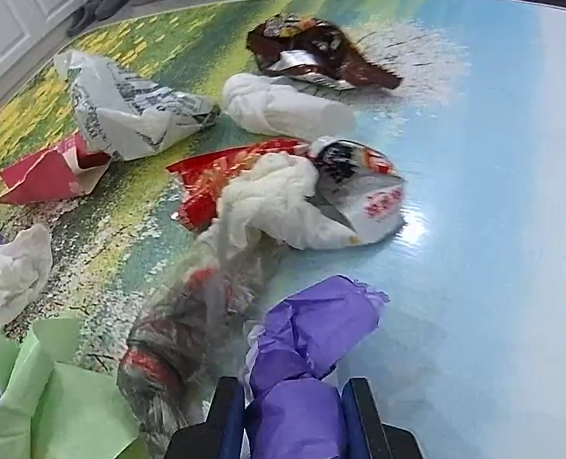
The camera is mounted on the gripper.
Would point (x=292, y=244) be farther from the viewpoint than point (x=549, y=289)? Return a boolean. true
So how far away from us is point (x=70, y=385) in this picture, in cm? about 14.8 cm
Checking: how far is point (x=376, y=300) from my camera right now, in cm? about 12.7 cm
Can you tell how much farther the camera is from point (x=233, y=153) than from point (x=533, y=414), in cm? about 8.9 cm
Estimate how far from the lens point (x=384, y=366) is. [cm] about 14.2 cm
